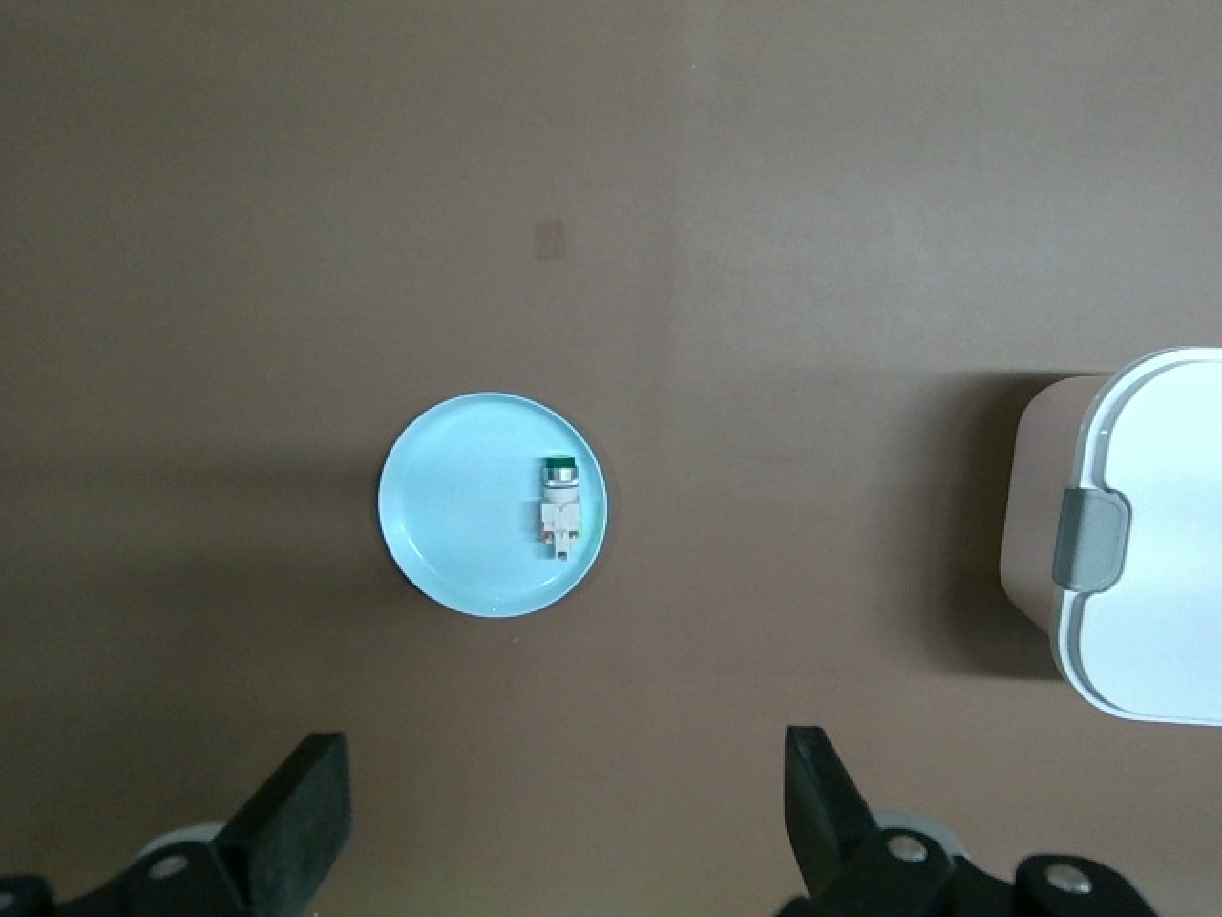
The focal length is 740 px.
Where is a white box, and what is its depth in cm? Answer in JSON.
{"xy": [1146, 554], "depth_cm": 45.3}
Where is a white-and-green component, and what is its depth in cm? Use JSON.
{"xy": [558, 505], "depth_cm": 58.0}
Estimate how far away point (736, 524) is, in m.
0.61
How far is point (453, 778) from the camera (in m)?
0.65
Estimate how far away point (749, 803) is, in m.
0.65
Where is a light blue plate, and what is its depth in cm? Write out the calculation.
Position in the image: (451, 518)
Endpoints: (411, 423), (573, 585)
Size in pixels = sqrt((573 - 411)^2 + (585 - 423)^2) = 229 px
Real size: about 18.6 cm
Depth = focal length * real size / size in pixels = 740 * 18.6 / 229 = 60.1 cm
